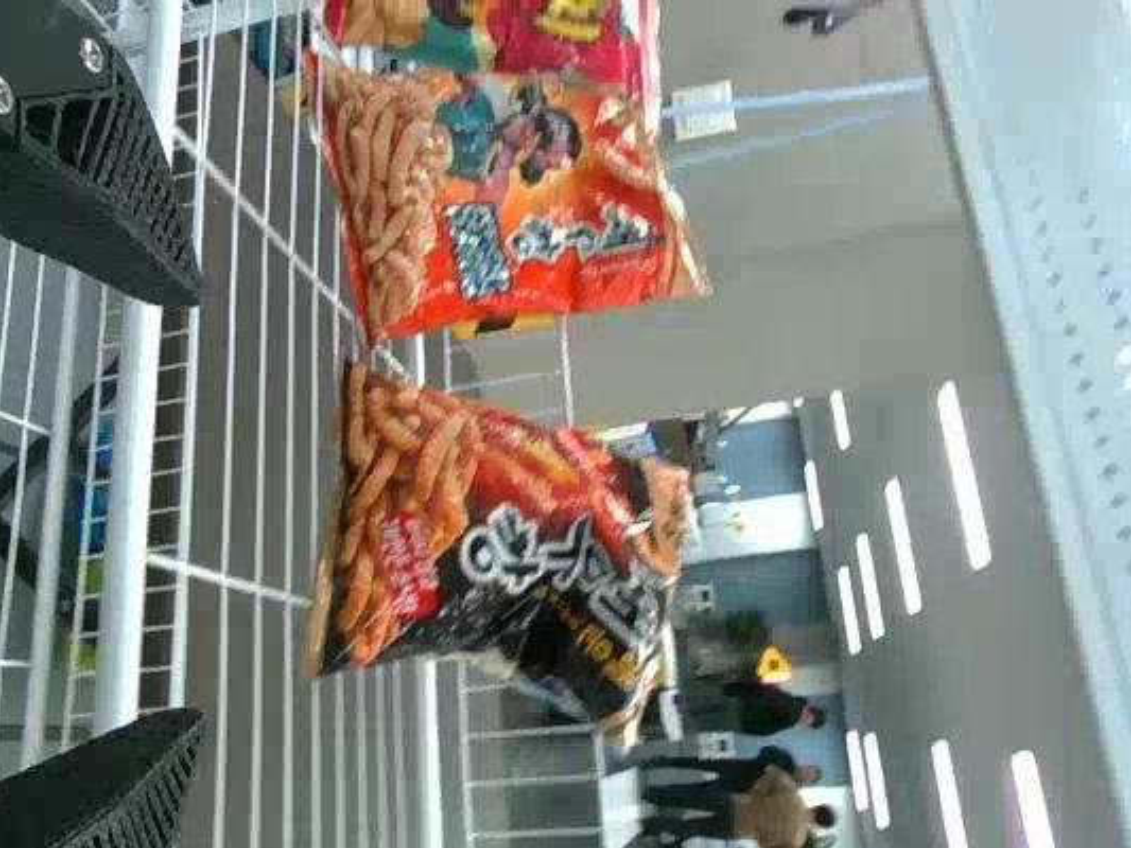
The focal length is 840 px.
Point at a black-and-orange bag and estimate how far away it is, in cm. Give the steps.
Position in the image: (501, 552)
Edges: (333, 517), (670, 595)
Span in the image = sqrt((670 - 333)^2 + (595 - 517)^2) = 346 px
Real span: about 17.2 cm
Depth = focal length * real span / span in the image = 840 * 17.2 / 346 = 41.8 cm
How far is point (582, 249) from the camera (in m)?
0.491
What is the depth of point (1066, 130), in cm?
47.7
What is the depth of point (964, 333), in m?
1.934
